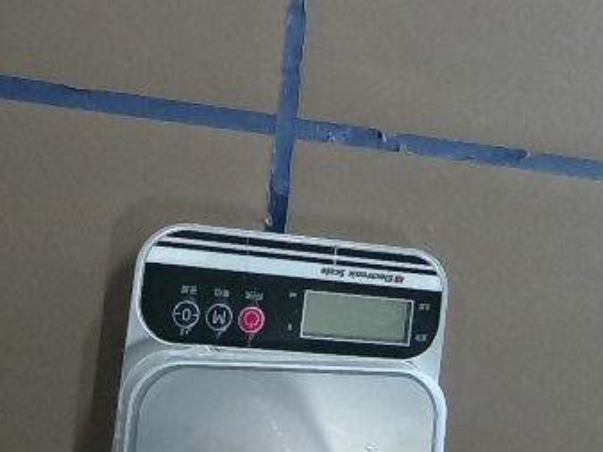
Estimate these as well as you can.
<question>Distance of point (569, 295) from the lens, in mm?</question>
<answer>448 mm</answer>
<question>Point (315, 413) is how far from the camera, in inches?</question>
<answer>14.4 in</answer>
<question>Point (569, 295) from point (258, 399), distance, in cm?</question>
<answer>18.8 cm</answer>
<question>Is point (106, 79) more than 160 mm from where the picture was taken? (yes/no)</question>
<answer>Yes</answer>
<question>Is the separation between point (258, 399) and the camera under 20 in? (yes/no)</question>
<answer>Yes</answer>
